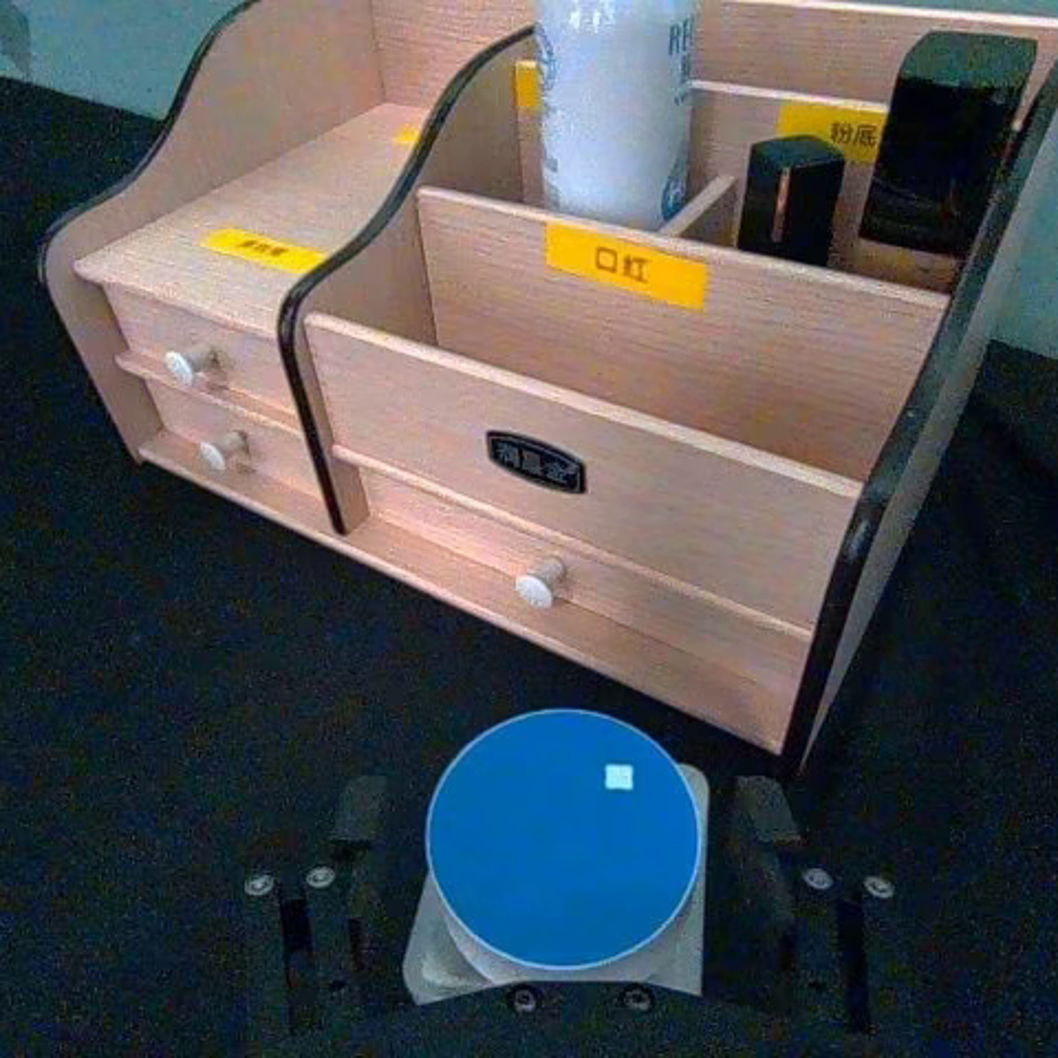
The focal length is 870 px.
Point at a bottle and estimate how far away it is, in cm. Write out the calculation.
Location: (618, 56)
Edge pixels: (543, 115), (691, 115)
Apparent size = 691 - 543 = 148 px
Physical size: about 4.2 cm
Depth = focal length * physical size / apparent size = 870 * 4.2 / 148 = 24.7 cm
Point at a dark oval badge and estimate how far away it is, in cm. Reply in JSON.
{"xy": [523, 457], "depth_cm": 23.1}
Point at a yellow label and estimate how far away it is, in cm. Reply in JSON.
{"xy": [602, 258], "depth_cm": 24.7}
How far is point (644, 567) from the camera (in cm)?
23.3
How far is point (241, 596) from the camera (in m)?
0.296
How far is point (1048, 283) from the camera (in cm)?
35.0
